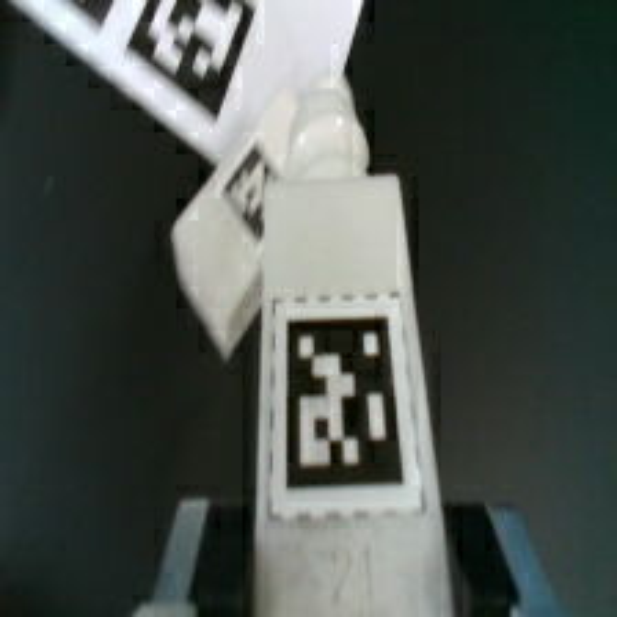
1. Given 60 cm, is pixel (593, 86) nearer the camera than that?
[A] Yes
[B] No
A
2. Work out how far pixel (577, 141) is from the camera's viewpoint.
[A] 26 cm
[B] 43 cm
A
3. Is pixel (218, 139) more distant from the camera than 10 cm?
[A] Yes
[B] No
A
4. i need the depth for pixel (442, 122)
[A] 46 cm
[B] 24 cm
B
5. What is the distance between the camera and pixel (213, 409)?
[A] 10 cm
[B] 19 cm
B
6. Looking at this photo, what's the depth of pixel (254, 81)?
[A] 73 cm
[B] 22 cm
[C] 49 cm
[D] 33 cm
B
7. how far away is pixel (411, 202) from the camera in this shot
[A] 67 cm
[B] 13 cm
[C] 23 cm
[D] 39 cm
C
